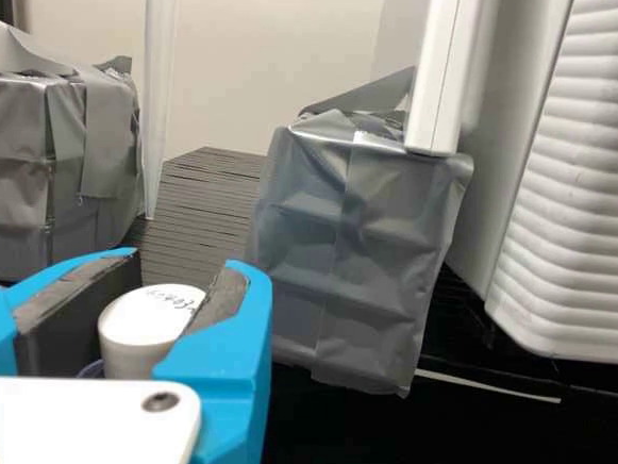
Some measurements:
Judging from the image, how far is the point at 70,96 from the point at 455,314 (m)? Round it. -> My estimate is 0.25 m.
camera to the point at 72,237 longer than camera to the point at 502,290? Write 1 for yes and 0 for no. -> 1
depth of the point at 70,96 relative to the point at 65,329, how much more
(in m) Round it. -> 0.16 m.
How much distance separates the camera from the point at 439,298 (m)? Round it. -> The depth is 0.28 m.
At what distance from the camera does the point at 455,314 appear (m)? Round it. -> 0.28 m from the camera.
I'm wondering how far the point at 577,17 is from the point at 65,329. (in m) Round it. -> Roughly 0.19 m in a straight line.
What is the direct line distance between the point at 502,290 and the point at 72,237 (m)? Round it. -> They're about 0.23 m apart.
